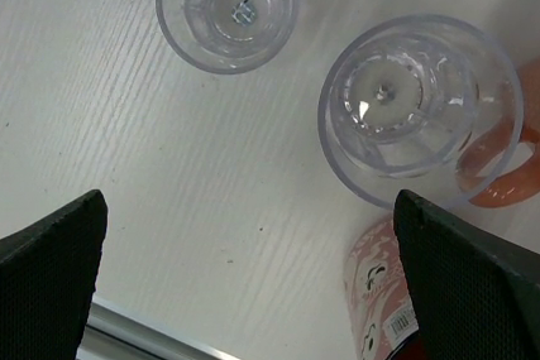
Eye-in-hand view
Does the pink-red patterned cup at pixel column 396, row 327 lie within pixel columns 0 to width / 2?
no
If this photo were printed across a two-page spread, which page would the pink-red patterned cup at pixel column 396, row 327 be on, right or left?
right
